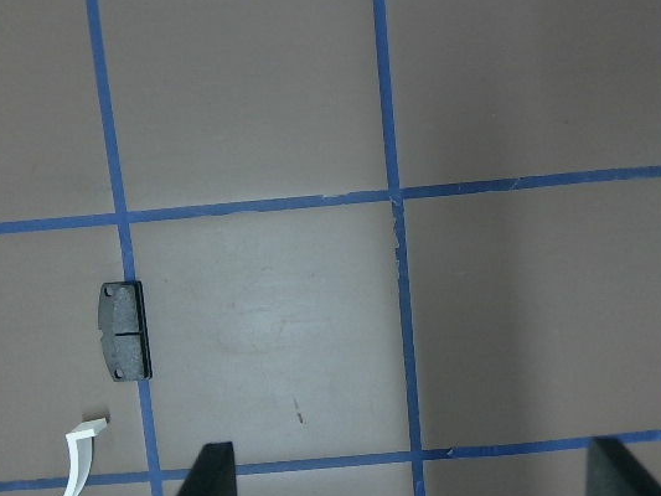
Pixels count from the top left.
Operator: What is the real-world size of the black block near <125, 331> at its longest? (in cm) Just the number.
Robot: 9.0
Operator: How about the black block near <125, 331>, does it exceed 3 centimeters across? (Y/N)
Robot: Y.
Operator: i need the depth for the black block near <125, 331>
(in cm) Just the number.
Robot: 51.4
